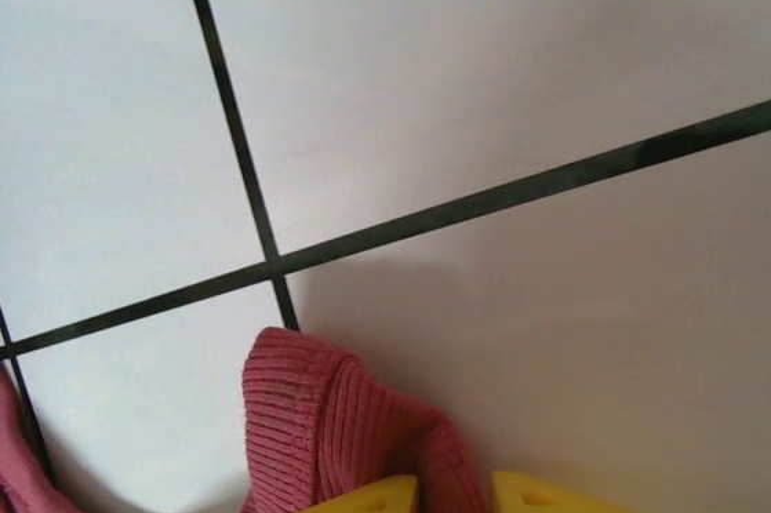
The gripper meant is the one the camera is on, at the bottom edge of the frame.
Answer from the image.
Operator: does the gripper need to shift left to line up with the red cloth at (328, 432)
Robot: yes
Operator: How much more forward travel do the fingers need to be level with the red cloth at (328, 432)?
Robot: ~0.6 cm
